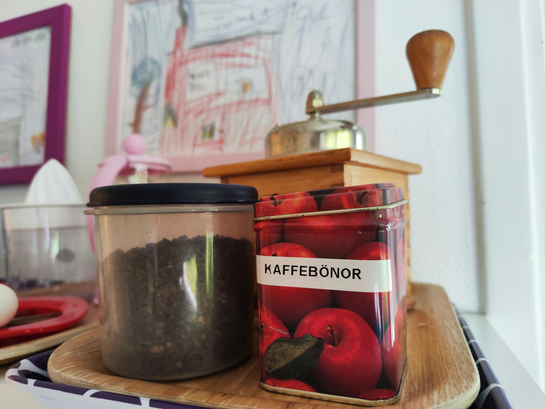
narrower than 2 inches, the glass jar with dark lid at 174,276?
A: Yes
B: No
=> B
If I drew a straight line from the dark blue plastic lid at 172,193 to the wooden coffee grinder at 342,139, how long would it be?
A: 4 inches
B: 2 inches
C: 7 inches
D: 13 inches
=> C
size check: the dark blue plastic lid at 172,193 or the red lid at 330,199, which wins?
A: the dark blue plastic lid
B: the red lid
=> A
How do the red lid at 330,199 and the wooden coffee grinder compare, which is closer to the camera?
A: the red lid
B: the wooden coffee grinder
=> A
